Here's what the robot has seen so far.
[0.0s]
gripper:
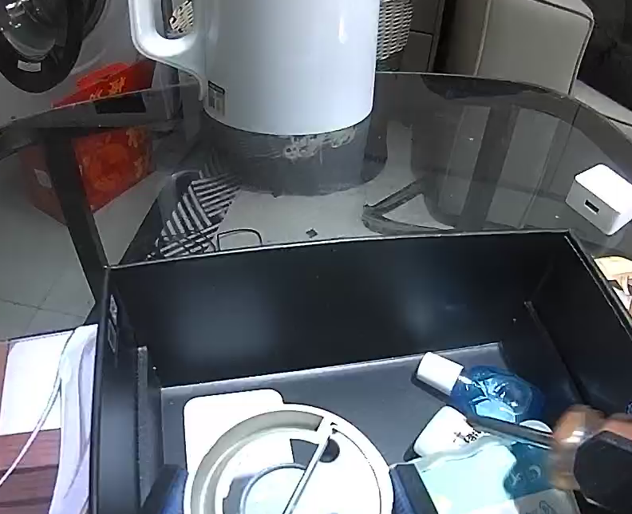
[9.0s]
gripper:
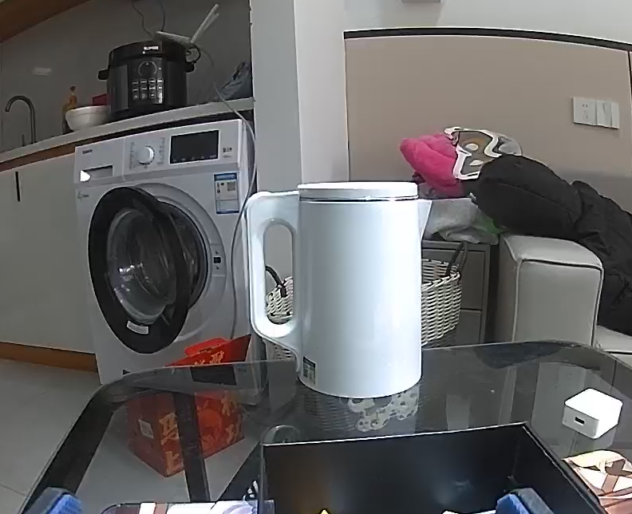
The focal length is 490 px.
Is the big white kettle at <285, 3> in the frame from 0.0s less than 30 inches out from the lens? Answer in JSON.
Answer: {"value": true}
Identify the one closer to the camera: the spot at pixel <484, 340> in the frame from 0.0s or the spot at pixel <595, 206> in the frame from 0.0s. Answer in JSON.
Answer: {"value": "spot at pixel <484, 340> in the frame from 0.0s"}
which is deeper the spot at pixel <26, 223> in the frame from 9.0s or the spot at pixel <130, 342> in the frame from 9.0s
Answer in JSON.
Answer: {"value": "spot at pixel <26, 223> in the frame from 9.0s"}
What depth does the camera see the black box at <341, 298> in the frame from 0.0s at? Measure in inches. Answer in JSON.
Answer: {"value_in": 7.0}
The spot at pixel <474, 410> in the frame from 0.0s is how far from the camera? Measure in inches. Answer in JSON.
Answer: {"value_in": 7.1}
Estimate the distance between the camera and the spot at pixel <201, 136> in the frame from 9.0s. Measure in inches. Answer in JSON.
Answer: {"value_in": 50.8}
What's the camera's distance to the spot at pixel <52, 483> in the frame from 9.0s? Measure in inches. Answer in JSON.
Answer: {"value_in": 13.8}
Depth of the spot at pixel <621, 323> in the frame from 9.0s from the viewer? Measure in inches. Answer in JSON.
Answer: {"value_in": 36.6}
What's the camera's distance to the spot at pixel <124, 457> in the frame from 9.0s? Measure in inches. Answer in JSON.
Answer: {"value_in": 15.6}
